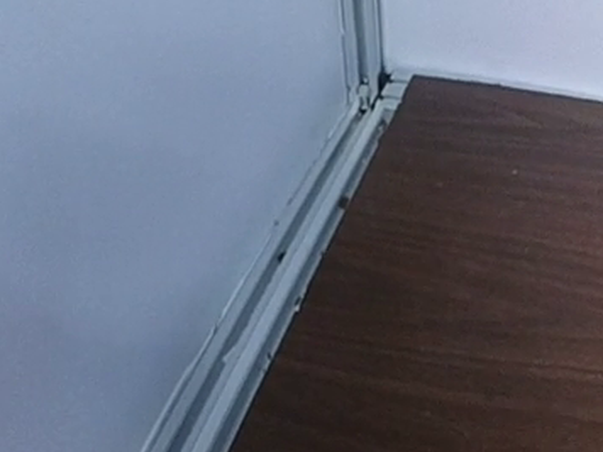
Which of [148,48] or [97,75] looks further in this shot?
[148,48]

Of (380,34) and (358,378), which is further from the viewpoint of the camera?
(380,34)

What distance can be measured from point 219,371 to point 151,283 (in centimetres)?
5.9

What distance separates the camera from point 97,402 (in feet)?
0.809

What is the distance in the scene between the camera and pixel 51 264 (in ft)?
0.713

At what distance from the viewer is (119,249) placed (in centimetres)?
25.6

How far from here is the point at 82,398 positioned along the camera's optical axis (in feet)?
0.781

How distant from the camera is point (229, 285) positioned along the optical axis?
34.3 centimetres

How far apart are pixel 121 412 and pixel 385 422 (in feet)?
0.423

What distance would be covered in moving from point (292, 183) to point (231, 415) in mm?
187

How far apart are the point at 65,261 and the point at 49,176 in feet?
0.119

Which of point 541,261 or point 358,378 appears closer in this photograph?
point 358,378

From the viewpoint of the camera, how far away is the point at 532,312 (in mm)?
286

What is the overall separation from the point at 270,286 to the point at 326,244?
0.144ft

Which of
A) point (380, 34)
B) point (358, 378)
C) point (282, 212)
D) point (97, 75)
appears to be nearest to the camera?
point (97, 75)

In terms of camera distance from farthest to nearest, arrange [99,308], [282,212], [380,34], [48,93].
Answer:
[380,34], [282,212], [99,308], [48,93]

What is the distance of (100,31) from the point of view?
0.725ft

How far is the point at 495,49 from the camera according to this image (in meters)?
0.468

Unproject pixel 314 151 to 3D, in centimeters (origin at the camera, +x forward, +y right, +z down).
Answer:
(43.5, 0.9, -5.7)

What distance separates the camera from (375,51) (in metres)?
0.496

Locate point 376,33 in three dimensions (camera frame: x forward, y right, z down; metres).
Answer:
(0.490, 0.065, -0.174)

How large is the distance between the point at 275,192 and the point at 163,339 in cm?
13.8

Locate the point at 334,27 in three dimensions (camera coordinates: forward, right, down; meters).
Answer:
(0.441, 0.024, -0.160)
